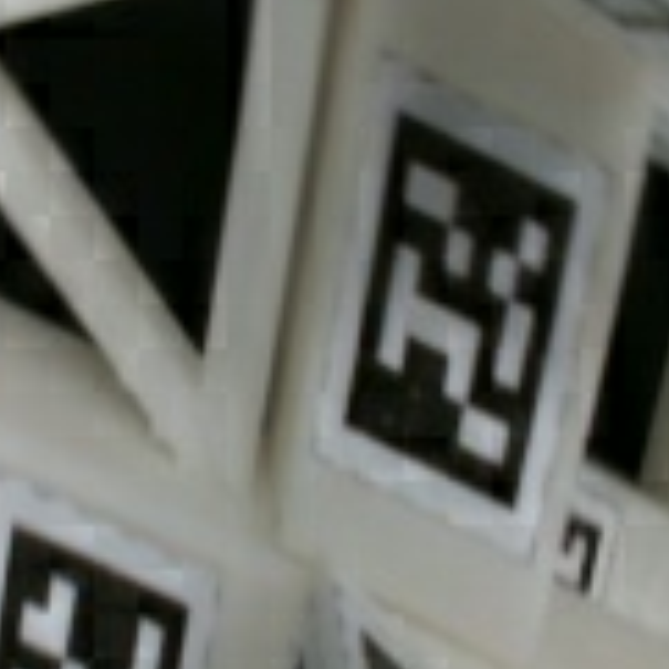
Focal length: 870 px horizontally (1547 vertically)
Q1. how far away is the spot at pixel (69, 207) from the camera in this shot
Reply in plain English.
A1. The spot at pixel (69, 207) sits 10.2 centimeters from the camera.

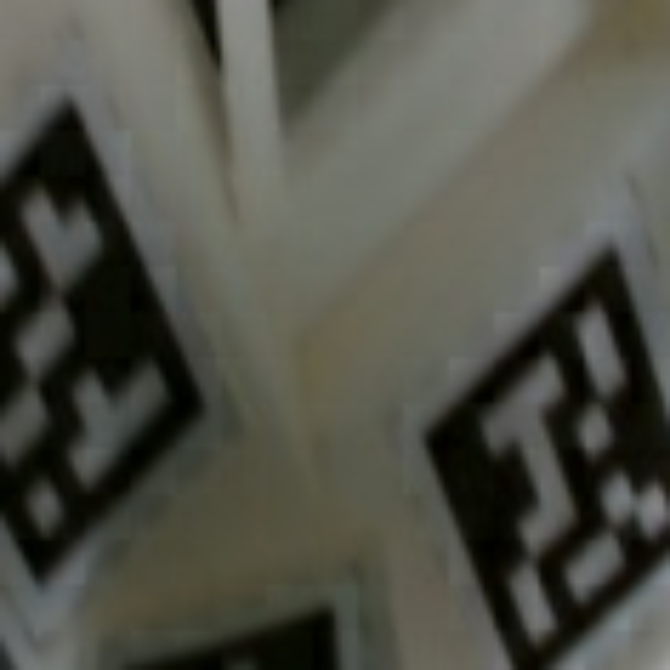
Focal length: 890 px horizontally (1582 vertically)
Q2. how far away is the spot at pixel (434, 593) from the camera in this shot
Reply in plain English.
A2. The spot at pixel (434, 593) sits 9.2 centimeters from the camera.

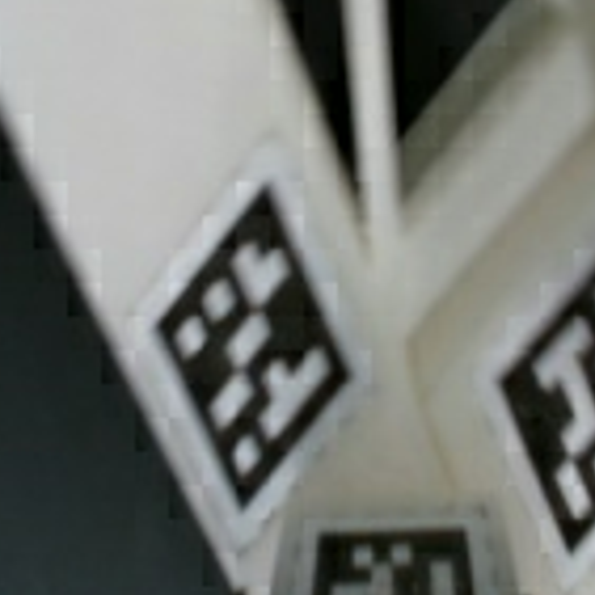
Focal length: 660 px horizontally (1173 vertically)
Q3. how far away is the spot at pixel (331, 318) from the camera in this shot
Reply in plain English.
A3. The spot at pixel (331, 318) sits 9.4 centimeters from the camera.

